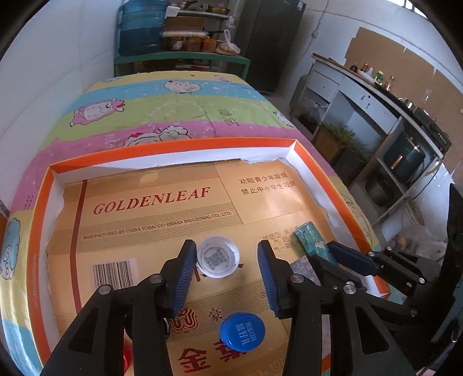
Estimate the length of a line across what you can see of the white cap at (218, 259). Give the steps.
Real span ~ 3.1 cm
Edge pixels: (218, 235), (218, 278)
Span in the image = 278 - 235 = 43 px
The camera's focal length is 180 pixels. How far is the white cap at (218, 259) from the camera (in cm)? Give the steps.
Distance from the camera = focal length * real span / span in the image = 180 * 3.1 / 43 = 13.0 cm
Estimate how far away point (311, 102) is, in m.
1.272
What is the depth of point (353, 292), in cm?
6.0
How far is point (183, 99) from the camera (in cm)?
30.6
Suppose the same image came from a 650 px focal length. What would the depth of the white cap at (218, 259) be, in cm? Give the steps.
Distance from the camera = focal length * real span / span in the image = 650 * 3.1 / 43 = 46.9 cm
